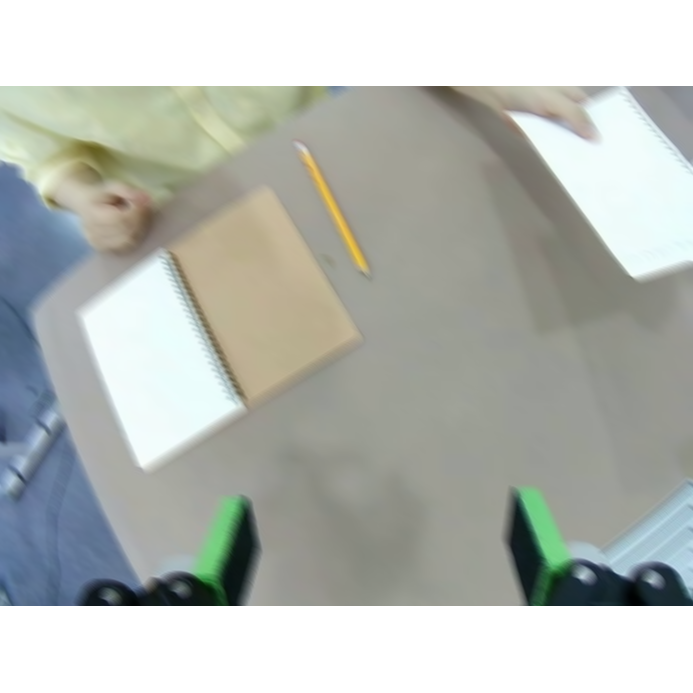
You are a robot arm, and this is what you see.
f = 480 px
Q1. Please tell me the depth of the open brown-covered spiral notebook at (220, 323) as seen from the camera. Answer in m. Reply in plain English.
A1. Roughly 0.50 m.

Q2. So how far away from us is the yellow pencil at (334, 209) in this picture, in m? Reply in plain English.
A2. It's about 0.49 m away.

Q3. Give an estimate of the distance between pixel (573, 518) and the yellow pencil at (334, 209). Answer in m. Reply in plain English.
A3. I get 0.40 m.

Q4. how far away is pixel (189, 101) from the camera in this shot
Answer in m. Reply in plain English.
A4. Approximately 0.49 m.

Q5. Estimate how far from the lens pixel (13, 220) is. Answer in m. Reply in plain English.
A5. Roughly 1.69 m from the viewpoint.

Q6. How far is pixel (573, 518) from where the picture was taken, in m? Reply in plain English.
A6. Somewhere near 0.41 m.

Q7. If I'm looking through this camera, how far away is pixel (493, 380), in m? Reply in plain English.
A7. 0.45 m.

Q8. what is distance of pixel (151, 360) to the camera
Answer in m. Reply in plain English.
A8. Roughly 0.50 m from the viewpoint.

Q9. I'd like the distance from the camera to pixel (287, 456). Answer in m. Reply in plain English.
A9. It's about 0.46 m away.

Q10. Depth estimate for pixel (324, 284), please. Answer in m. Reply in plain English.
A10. It's 0.49 m away.

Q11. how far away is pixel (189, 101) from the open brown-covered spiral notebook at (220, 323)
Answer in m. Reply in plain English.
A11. About 0.27 m.

